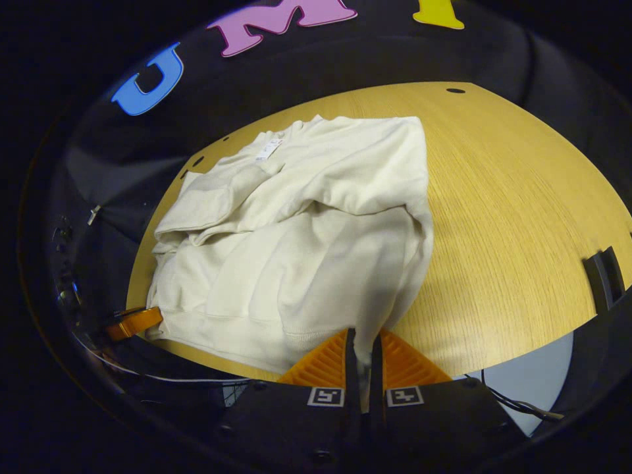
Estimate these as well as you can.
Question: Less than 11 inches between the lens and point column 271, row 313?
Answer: yep

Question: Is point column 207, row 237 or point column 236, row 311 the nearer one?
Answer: point column 236, row 311

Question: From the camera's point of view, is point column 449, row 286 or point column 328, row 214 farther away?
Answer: point column 328, row 214

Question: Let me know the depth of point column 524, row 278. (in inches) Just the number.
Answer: 4.7

